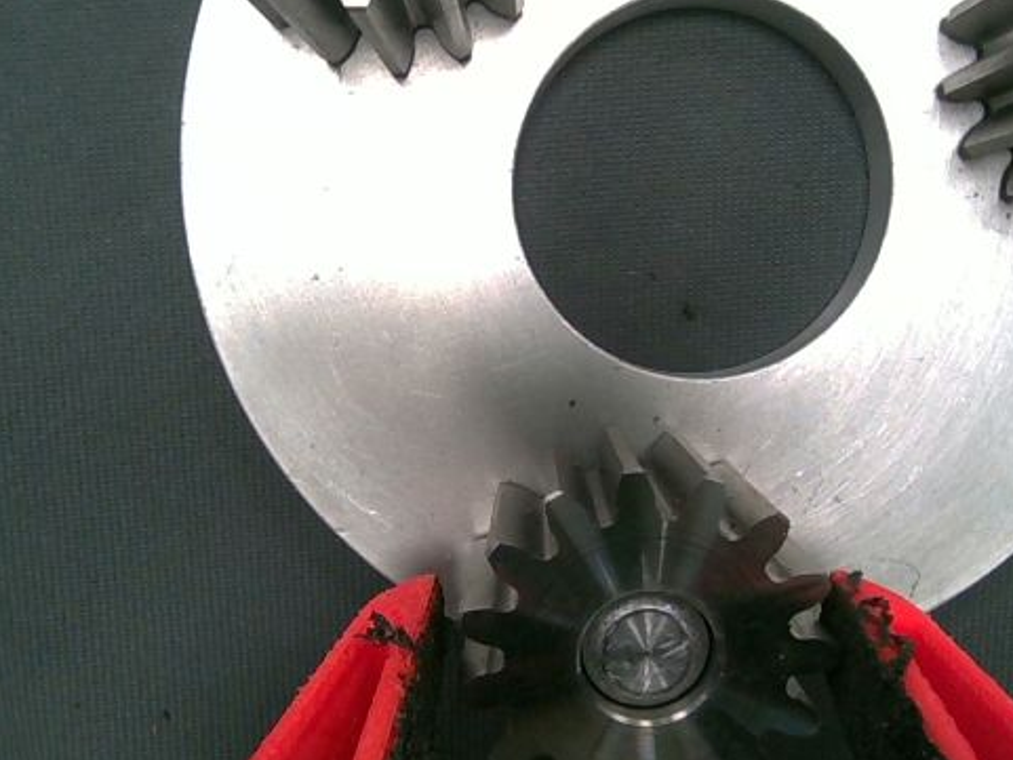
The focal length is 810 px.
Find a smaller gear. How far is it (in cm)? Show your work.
Position in the image: (647, 645)
Opposite edges: (517, 597), (804, 675)
Size in the image = √((804 − 517)² + (675 − 597)²) = 297 px
Physical size ≈ 3.3 cm
Depth = focal length × physical size / size in the image = 810 × 3.3 / 297 = 9.0 cm
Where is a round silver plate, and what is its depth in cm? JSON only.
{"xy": [405, 365], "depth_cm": 10.6}
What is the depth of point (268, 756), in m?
0.067
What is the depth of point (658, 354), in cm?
11.4
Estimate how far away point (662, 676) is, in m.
0.088
